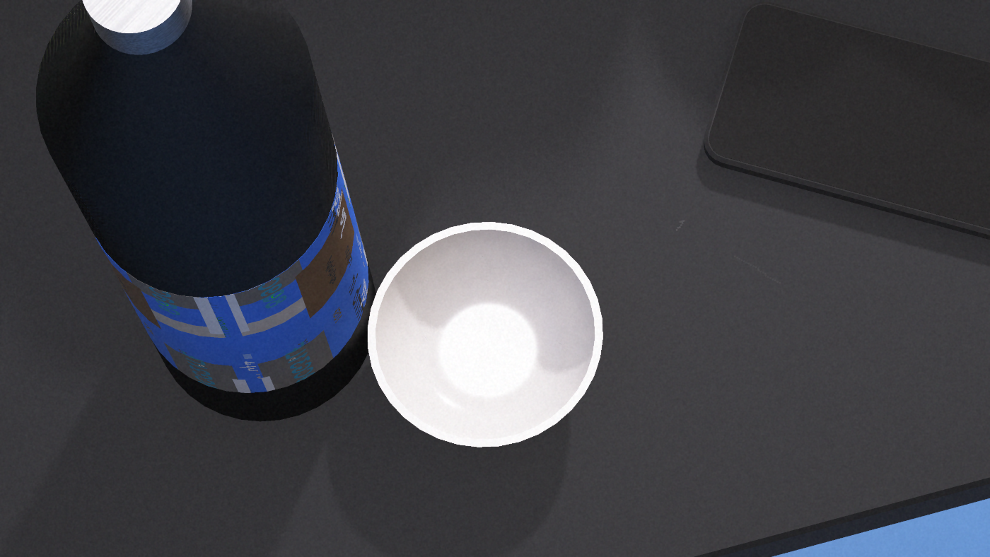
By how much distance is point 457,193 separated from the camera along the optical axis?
1.13m

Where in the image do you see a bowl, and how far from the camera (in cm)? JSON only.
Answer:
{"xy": [485, 334], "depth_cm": 110.8}

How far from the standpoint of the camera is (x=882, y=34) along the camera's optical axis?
3.726ft

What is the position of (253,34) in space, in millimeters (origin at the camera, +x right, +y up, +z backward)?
(-74, 75, -873)

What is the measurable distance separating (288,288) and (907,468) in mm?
263

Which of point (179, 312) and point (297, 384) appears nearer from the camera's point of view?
point (179, 312)

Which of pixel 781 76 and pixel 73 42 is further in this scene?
pixel 781 76

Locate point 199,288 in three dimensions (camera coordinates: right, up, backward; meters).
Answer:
(-0.098, -0.003, -0.950)

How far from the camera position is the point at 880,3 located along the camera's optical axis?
114.9cm

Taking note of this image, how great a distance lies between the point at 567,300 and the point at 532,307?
16 mm

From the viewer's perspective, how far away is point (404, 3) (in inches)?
45.61

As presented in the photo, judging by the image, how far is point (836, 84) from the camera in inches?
44.47

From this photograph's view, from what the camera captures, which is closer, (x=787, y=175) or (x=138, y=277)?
(x=138, y=277)

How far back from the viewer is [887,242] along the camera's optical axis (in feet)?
3.66

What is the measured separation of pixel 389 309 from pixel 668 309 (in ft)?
0.36

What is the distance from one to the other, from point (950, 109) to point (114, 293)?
0.34m

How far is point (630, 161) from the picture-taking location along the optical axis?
1.13m

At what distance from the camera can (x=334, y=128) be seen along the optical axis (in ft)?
3.75
